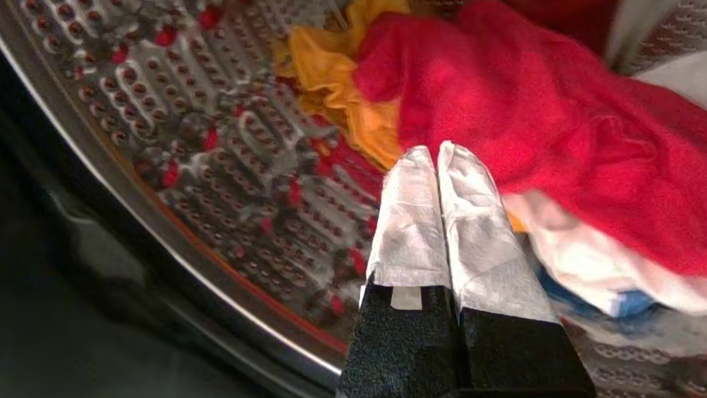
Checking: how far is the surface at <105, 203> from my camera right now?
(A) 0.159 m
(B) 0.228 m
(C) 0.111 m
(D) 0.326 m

B

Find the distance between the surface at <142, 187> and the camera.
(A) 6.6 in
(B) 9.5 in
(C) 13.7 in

B

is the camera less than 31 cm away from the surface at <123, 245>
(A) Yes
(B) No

A

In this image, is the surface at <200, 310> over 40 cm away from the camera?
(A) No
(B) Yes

A

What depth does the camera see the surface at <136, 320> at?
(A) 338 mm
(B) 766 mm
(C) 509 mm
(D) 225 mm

D

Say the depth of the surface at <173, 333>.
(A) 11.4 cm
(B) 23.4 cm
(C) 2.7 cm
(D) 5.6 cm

B

